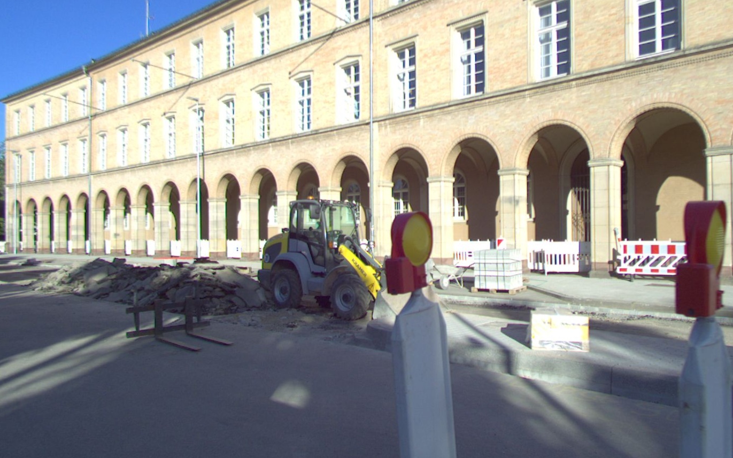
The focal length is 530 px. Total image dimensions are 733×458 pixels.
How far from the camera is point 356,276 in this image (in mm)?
10349

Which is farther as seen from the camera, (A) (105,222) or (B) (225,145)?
(A) (105,222)

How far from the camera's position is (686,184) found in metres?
16.3

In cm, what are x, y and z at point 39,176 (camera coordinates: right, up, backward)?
(-2726, 430, -4590)

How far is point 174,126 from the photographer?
109ft

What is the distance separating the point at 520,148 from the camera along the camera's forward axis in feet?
56.0

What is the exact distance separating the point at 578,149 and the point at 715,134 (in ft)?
19.7

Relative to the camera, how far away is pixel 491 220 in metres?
21.4

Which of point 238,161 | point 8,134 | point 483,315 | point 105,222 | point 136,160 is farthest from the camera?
point 8,134

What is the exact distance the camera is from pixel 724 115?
12940 millimetres

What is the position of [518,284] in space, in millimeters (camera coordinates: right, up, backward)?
(3858, -1368, -13319)

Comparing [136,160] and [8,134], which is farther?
[8,134]

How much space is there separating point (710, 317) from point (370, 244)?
6754 millimetres

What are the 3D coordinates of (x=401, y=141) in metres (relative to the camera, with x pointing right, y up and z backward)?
(1.37, 3.31, -20.69)

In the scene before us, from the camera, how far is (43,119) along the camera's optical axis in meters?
45.5

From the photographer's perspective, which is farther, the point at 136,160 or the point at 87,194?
the point at 87,194

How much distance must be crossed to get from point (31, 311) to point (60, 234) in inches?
1466

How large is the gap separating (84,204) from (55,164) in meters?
4.78

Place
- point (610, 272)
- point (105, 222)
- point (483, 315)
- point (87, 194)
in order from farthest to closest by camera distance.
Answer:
point (105, 222)
point (87, 194)
point (610, 272)
point (483, 315)

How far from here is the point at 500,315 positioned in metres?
11.0

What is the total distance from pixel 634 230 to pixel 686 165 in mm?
2539

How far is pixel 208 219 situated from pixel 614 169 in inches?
1078

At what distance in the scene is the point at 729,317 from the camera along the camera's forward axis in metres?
9.41
